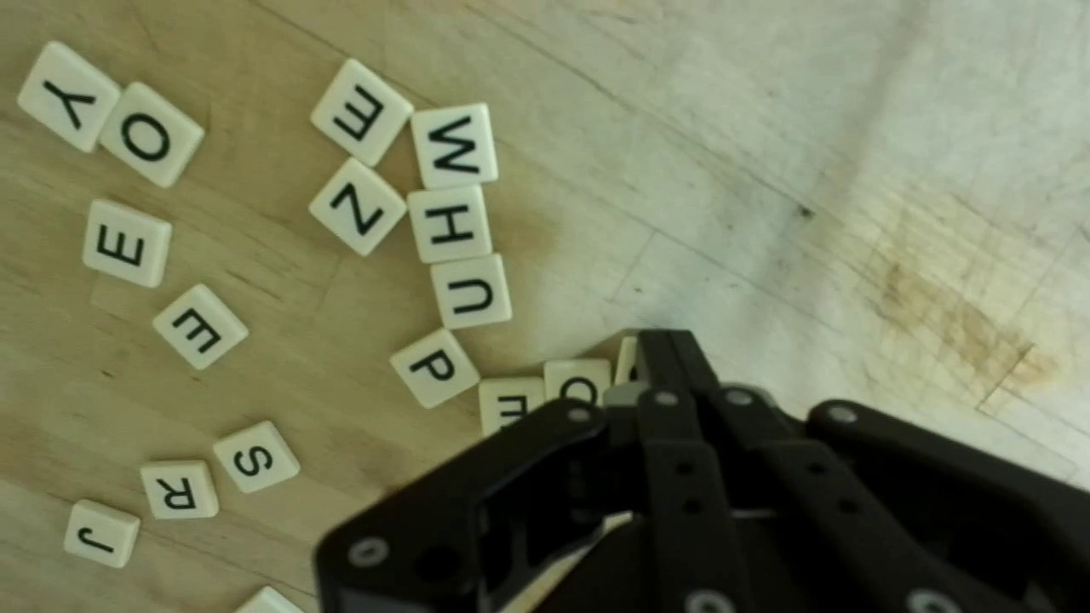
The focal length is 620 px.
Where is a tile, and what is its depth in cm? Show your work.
Position in the image: (198, 324)
Opposite edges: (175, 300), (225, 353)
Apparent size = sqrt((225 - 175)**2 + (353 - 300)**2) = 73 px
Real size ~ 1.9 cm
Distance = focal length * real size / apparent size = 620 * 1.9 / 73 = 16.1 cm
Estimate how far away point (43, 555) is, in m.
0.20
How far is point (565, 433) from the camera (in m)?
0.11
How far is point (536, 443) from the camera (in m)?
0.11
